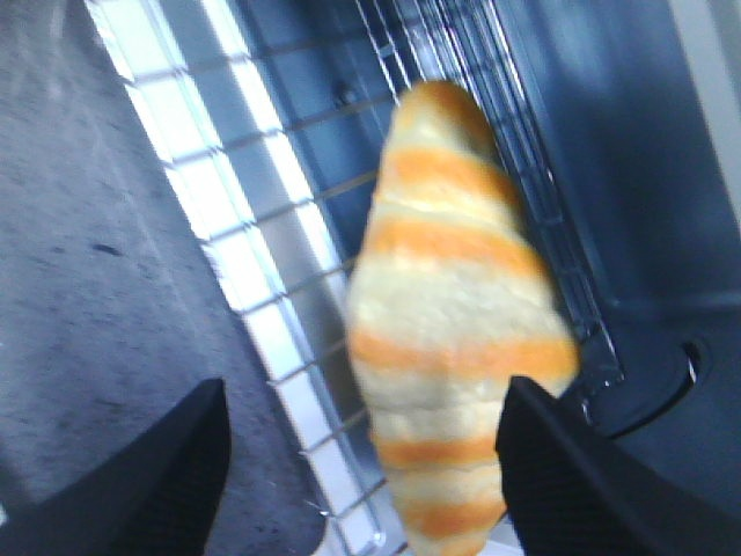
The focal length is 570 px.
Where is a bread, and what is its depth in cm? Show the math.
Pixel: (452, 313)
Endpoints: (350, 351), (550, 284)
Span in the image = √((550 - 350)² + (351 - 284)²) = 211 px
Actual span ≈ 6.5 cm
Distance from the camera = focal length · actual span / span in the image = 570 · 6.5 / 211 = 17.6 cm
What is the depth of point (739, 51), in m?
0.097
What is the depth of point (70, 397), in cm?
20.5
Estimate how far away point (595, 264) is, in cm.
33.8
